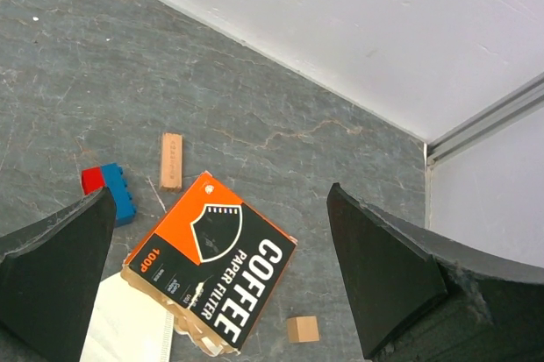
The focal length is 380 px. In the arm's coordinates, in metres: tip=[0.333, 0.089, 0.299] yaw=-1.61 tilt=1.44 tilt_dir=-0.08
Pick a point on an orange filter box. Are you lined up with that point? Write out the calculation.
Orange filter box: pixel (206, 263)
Going straight down, the gripper lands at: (133, 305)
Gap right in the picture ≈ 0.063 m
Gap up in the picture ≈ 0.036 m
Picture right, in the arm's axes = (cos(yaw), sin(yaw)) = (cos(-1.61), sin(-1.61)) = (-0.039, -0.999)
Picture up, in the arm's axes = (-sin(yaw), cos(yaw)) = (0.999, -0.039)
Move = gap right × picture right + gap up × picture up = 0.063 × (-0.039, -0.999) + 0.036 × (0.999, -0.039) = (0.034, -0.064) m
New position = tip + move = (0.333, 0.089) + (0.034, -0.064) = (0.367, 0.025) m
Length of the move = √(0.034² + (-0.064)²) = 0.072 m
Lined up (within 0.02 m)? 0.072 ≥ 0.02, so no
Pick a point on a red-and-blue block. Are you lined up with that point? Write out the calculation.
Red-and-blue block: pixel (103, 175)
Going straight down, the gripper lands at: (133, 305)
Gap right in the picture ≈ -0.049 m
Gap up in the picture ≈ 0.126 m
Picture right, in the arm's axes = (cos(yaw), sin(yaw)) = (cos(-1.61), sin(-1.61)) = (-0.039, -0.999)
Picture up, in the arm's axes = (-sin(yaw), cos(yaw)) = (0.999, -0.039)
Move = gap right × picture right + gap up × picture up = -0.049 × (-0.039, -0.999) + 0.126 × (0.999, -0.039) = (0.128, 0.044) m
New position = tip + move = (0.333, 0.089) + (0.128, 0.044) = (0.461, 0.133) m
Length of the move = √(0.128² + 0.044²) = 0.135 m
Lined up (within 0.02 m)? 0.135 ≥ 0.02, so no
